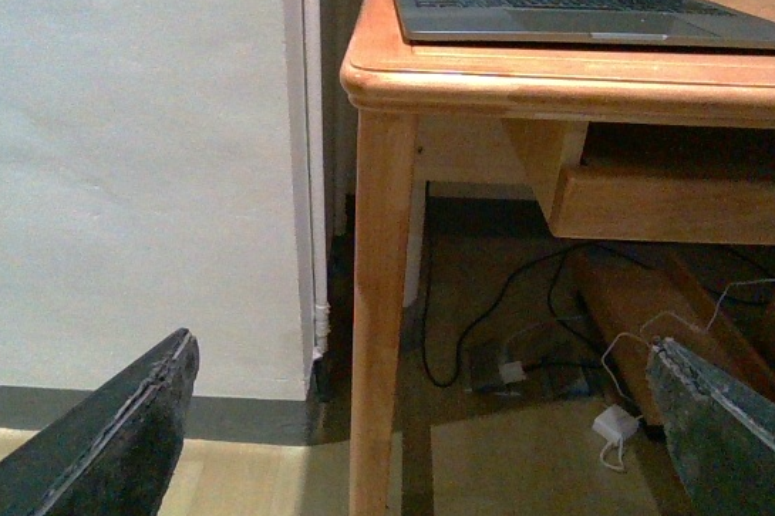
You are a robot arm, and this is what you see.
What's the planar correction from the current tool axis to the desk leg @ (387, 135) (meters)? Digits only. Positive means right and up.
(0.002, -0.057)
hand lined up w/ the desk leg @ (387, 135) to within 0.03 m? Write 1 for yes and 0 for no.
0
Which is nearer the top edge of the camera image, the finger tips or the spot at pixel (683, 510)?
the finger tips
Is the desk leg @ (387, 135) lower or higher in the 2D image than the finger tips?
higher
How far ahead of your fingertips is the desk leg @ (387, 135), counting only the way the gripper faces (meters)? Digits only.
0.270
